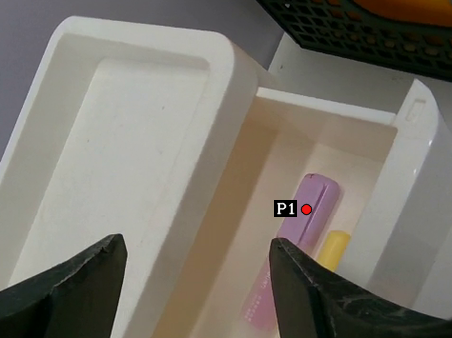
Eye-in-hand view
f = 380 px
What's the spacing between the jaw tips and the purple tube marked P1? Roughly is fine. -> 97mm from the fingertips.
